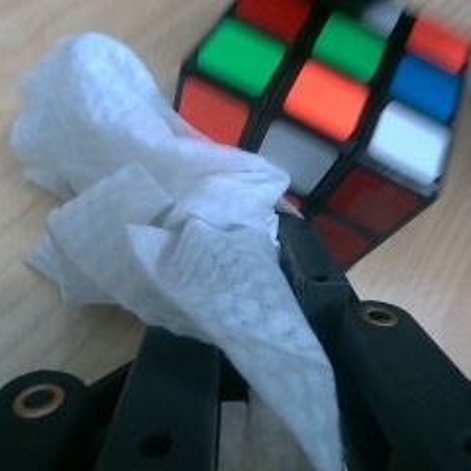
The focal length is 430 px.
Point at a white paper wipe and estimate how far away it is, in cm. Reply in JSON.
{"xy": [157, 244], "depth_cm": 7.4}
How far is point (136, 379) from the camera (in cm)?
6.1
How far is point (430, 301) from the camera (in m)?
0.134
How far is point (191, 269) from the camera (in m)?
0.070
